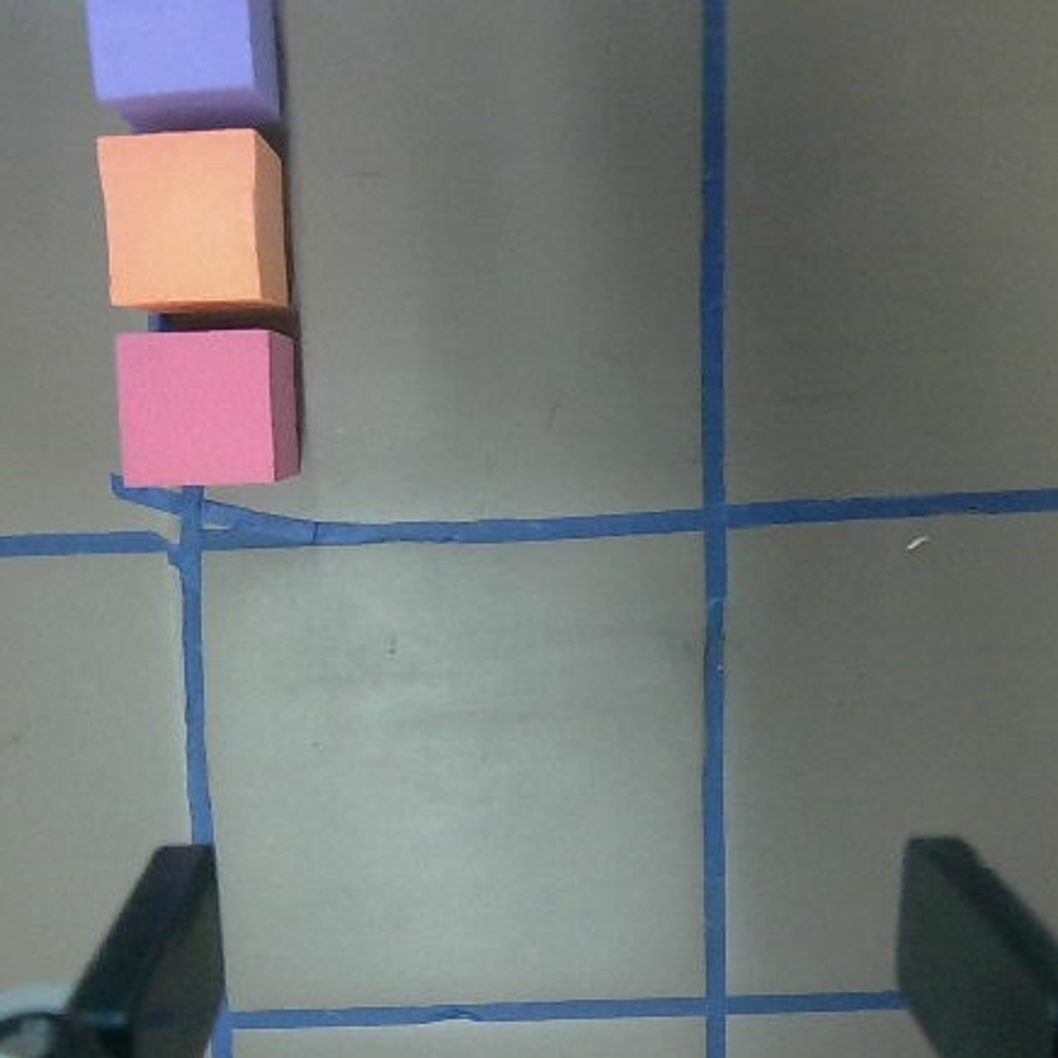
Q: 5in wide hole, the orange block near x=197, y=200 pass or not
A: Yes
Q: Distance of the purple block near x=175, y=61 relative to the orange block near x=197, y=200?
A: Roughly 1.9in
